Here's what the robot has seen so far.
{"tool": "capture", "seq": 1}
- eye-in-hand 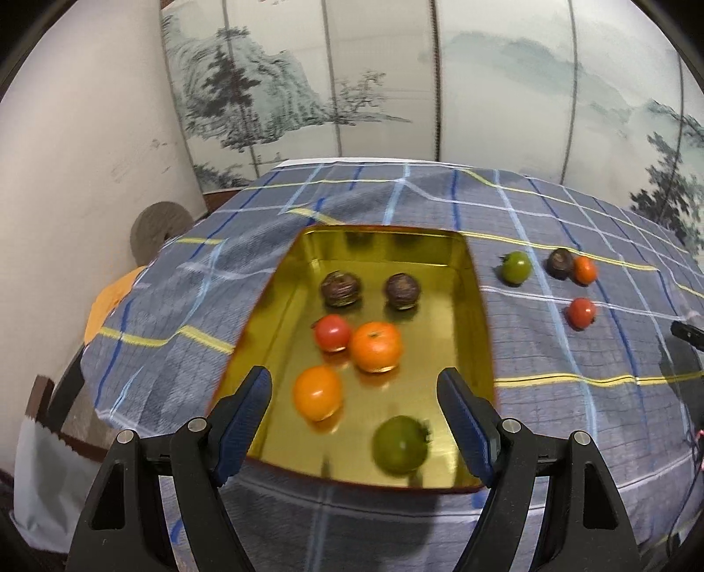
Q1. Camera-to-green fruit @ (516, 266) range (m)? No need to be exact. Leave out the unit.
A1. 0.25

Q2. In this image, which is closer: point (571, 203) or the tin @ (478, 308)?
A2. tin @ (478, 308)

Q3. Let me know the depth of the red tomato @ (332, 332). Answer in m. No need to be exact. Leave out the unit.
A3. 0.21

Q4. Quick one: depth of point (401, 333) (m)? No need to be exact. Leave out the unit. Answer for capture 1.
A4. 0.24

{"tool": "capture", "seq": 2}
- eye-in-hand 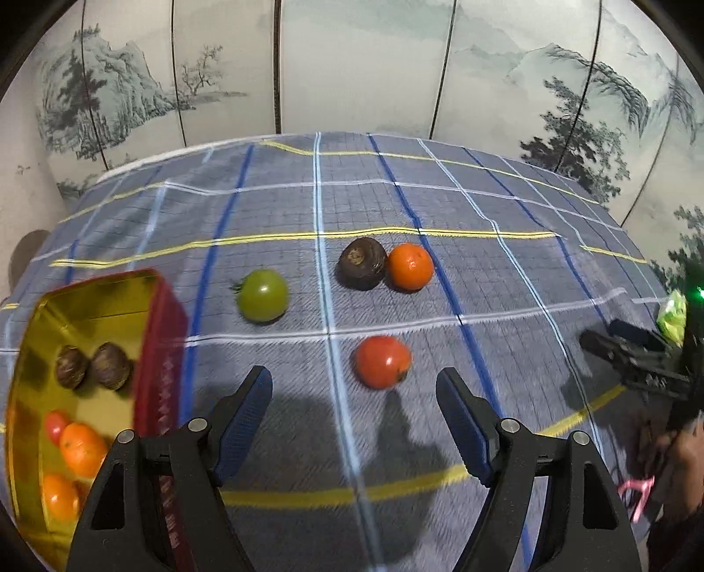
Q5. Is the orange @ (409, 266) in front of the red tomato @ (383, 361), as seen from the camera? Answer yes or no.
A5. No.

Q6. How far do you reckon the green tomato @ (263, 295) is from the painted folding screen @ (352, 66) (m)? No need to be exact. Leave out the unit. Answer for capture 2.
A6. 0.77

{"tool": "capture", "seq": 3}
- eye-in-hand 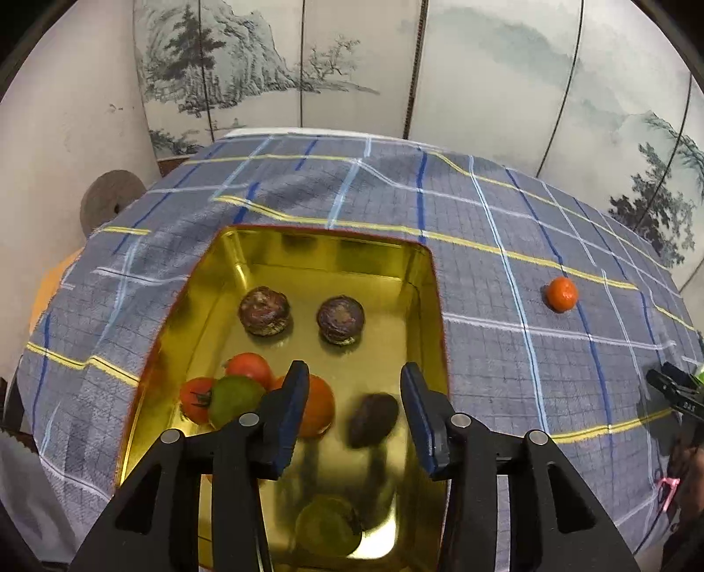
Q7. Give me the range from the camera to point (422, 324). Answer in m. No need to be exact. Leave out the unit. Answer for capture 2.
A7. 0.20

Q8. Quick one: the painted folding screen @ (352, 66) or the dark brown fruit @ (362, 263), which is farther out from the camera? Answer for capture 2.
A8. painted folding screen

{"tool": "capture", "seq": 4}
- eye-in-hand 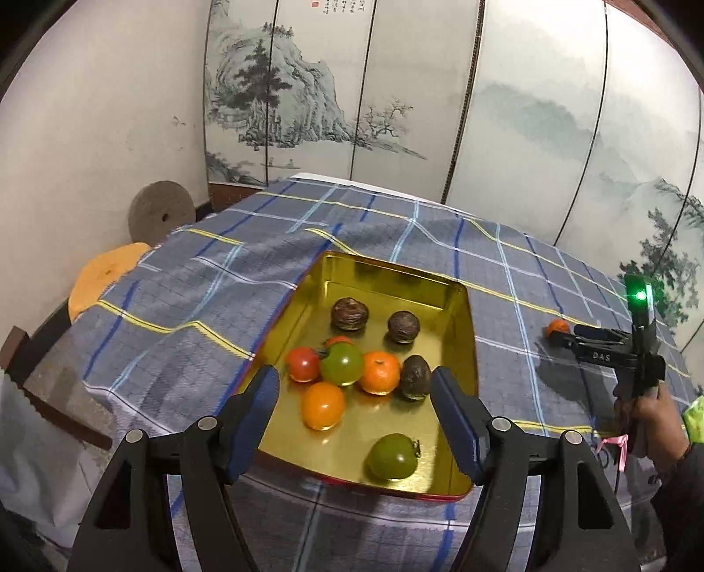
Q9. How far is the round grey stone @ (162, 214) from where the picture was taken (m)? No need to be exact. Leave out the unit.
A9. 1.21

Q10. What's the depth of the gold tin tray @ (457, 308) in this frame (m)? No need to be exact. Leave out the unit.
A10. 0.31

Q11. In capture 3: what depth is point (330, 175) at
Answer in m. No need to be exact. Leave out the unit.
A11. 0.31

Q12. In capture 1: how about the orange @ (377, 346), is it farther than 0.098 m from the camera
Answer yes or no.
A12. Yes.

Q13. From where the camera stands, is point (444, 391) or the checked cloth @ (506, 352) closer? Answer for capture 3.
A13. point (444, 391)

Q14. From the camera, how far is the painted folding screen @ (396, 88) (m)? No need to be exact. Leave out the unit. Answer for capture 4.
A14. 0.83

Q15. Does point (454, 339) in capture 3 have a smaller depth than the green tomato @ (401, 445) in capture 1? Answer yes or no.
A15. No.

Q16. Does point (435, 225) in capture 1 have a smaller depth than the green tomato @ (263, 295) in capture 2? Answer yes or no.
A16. No.

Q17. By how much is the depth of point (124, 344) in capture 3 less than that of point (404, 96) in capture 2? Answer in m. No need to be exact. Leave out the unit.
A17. 0.48

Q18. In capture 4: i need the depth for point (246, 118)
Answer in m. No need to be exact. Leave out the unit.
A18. 1.15

